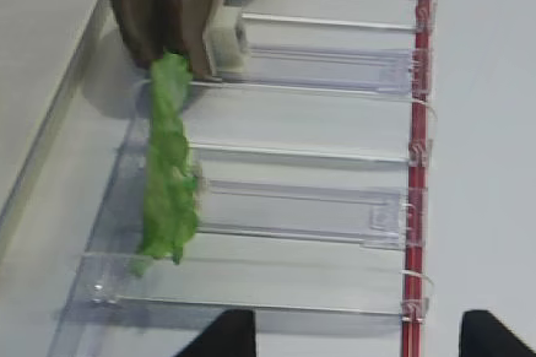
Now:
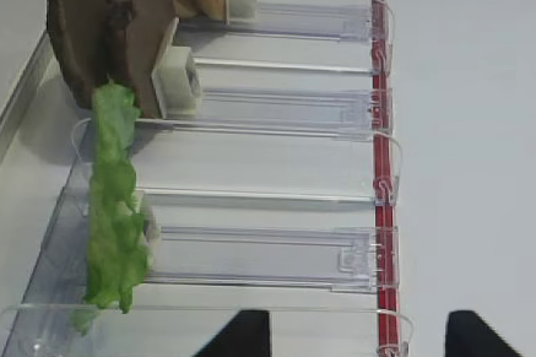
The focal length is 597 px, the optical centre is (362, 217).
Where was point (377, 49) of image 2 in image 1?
[421, 6]
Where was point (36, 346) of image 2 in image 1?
[97, 286]
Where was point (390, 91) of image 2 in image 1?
[431, 51]
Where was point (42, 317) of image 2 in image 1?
[103, 263]
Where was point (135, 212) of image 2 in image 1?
[187, 178]
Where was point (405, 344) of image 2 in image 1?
[427, 299]
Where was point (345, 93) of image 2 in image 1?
[386, 52]
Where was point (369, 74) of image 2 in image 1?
[412, 31]
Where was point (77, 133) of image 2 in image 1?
[135, 91]
